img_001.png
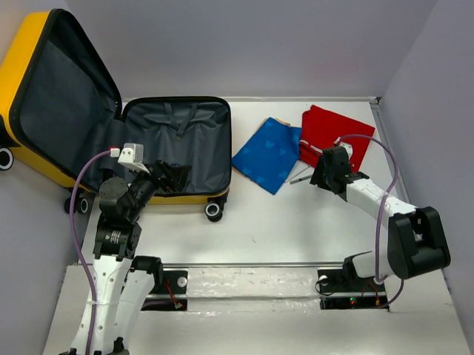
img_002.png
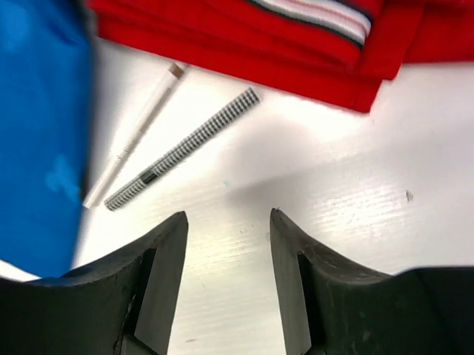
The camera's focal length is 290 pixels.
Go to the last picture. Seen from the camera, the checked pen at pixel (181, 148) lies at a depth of 202 mm.
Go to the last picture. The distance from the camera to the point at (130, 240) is 221 mm.
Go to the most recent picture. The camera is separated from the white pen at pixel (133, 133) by 205 mm.
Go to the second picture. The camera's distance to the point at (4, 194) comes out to 225 mm.
